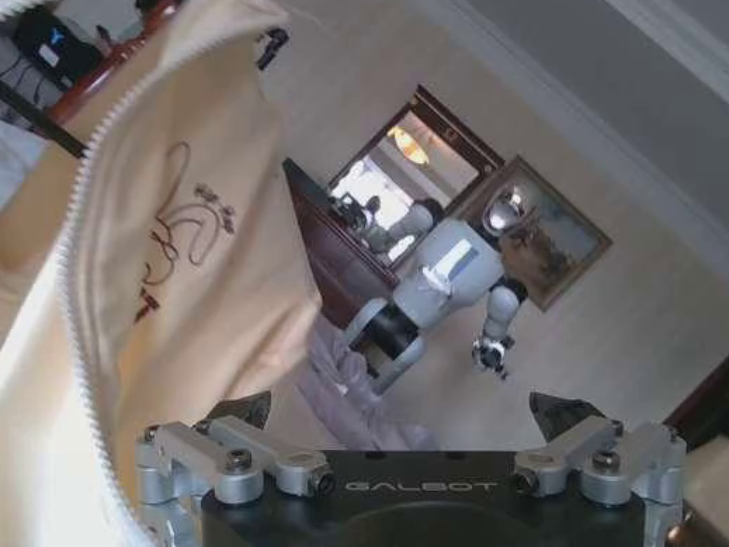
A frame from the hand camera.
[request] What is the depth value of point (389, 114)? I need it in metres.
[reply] The scene depth at point (389, 114) is 3.58 m.
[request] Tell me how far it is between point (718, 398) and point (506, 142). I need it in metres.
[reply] As the crow flies, point (718, 398) to point (506, 142) is 1.96 m.
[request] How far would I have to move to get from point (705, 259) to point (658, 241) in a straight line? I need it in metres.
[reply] In the real scene, point (705, 259) and point (658, 241) are separated by 0.30 m, point to point.
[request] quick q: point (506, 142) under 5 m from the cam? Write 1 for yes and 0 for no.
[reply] 1
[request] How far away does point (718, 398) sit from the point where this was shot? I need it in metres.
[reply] The distance between the lens and point (718, 398) is 3.08 m.
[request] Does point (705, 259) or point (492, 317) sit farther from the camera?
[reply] Given point (705, 259) and point (492, 317), the farther one from the lens is point (705, 259).
